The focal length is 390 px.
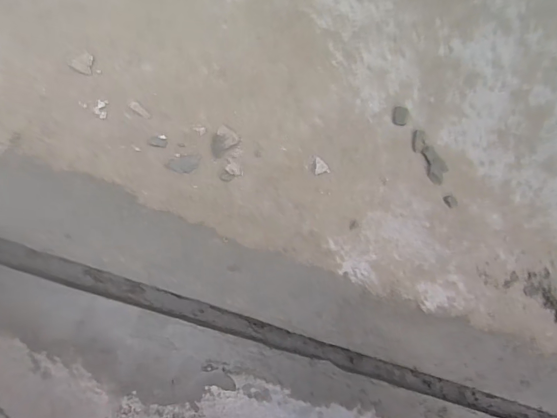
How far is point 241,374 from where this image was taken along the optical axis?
44.0 cm

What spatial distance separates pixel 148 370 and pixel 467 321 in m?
0.390

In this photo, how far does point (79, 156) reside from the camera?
1.475 ft

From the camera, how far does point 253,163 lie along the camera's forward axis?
0.471m

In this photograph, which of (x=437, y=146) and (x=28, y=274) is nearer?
(x=28, y=274)

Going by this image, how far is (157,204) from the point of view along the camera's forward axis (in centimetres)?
45.3

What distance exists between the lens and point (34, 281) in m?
0.429

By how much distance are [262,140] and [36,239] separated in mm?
280

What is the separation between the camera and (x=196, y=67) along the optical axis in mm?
472

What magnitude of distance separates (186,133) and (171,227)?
0.112 meters

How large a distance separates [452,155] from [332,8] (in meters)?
0.235

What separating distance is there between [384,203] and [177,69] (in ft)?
0.966

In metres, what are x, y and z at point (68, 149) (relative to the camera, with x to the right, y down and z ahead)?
(-0.239, -0.066, 0.450)

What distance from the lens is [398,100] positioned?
0.494 meters

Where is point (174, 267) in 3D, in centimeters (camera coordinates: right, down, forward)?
(-12.1, 6.9, 44.9)

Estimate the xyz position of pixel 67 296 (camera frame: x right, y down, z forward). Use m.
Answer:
(-0.236, 0.099, 0.429)

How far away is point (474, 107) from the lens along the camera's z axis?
49.9 cm

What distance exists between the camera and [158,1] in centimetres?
46.9

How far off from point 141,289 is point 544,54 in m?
0.595

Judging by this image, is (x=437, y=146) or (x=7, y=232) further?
(x=437, y=146)
